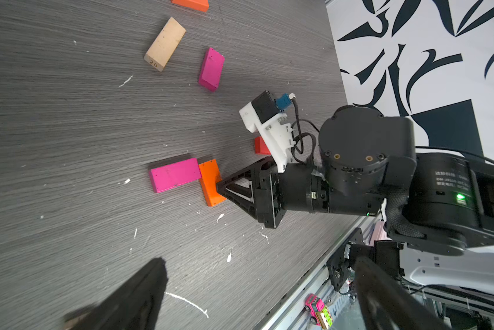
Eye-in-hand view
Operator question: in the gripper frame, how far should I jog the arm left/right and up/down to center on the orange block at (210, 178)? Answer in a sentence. The gripper should go 65 mm left and 63 mm down.
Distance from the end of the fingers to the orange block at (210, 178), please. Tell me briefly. About 200 mm from the orange block at (210, 178).
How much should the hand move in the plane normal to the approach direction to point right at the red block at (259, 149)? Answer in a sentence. The in-plane displacement from the gripper axis to the red block at (259, 149) amounts to 7 mm right and 61 mm down.
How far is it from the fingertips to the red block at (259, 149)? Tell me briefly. Something like 277 mm.
